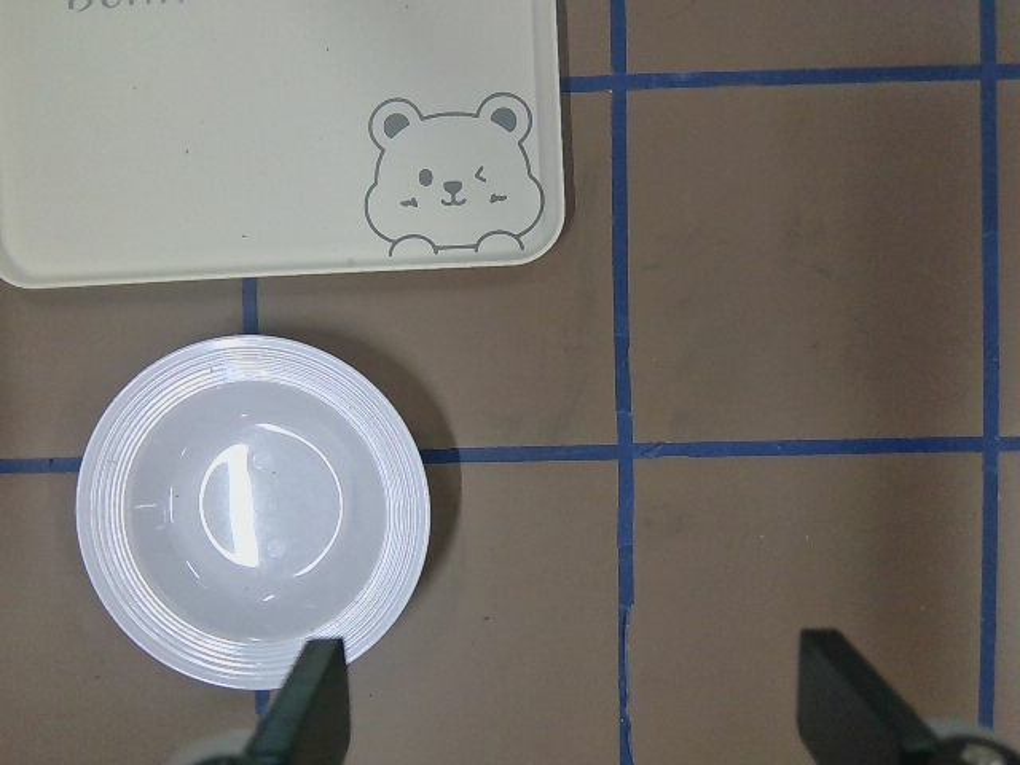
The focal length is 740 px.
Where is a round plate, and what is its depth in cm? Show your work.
Pixel: (252, 490)
Endpoints: (89, 569), (416, 449)
Size in the image = √((416 − 89)² + (569 − 449)²) = 348 px
Real size ≈ 22.3 cm
Distance from the camera = focal length × real size ÷ size in the image = 740 × 22.3 ÷ 348 = 47.4 cm
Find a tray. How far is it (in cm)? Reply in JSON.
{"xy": [188, 139], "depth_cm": 47.5}
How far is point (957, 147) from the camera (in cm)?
46.4
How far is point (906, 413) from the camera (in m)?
0.473
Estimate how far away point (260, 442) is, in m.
0.478
